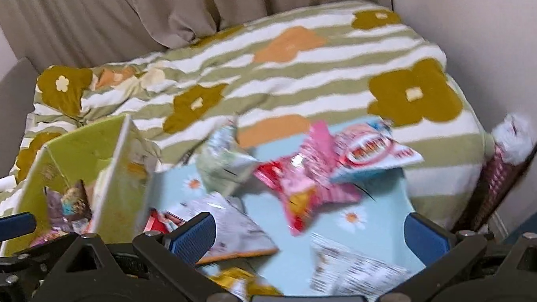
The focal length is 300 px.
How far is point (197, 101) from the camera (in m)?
0.96
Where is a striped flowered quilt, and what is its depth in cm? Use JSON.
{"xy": [303, 68], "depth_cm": 96.0}
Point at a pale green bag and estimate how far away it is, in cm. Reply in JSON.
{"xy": [224, 159], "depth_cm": 39.4}
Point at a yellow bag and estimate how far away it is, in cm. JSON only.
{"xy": [239, 281], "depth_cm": 26.3}
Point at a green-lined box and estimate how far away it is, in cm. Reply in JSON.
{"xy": [85, 147], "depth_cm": 46.0}
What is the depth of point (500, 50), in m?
0.73
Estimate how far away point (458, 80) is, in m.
1.03
